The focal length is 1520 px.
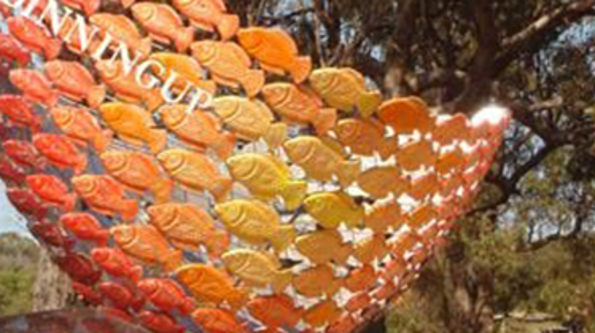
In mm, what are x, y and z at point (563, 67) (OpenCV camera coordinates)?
(5009, -1858, 28815)

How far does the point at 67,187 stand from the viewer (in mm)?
10310

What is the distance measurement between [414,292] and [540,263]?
219 inches

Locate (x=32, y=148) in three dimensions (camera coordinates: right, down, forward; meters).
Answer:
(-1.80, -0.12, 10.29)

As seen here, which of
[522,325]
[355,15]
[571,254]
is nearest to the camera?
[355,15]

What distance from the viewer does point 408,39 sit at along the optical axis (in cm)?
2638

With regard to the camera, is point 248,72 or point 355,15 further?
point 355,15

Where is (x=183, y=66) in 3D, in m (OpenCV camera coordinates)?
(-0.75, -0.67, 10.05)

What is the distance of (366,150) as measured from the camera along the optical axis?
1028cm

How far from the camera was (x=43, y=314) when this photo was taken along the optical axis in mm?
10358

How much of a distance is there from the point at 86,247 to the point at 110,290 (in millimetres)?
351

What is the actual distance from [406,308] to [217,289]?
3600 centimetres

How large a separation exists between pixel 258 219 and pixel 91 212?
1190 millimetres

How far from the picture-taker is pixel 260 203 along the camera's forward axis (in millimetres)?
9952

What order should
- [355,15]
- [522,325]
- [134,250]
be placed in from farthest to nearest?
[522,325], [355,15], [134,250]

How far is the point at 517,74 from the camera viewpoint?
30129mm

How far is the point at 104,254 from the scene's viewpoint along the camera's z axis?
10.1 metres

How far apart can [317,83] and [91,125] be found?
59.8 inches

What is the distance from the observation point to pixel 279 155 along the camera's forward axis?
32.8 feet

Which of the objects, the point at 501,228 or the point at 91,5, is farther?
the point at 501,228

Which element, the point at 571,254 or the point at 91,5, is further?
the point at 571,254

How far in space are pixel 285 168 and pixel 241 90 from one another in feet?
2.04

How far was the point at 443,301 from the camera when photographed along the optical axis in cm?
4512
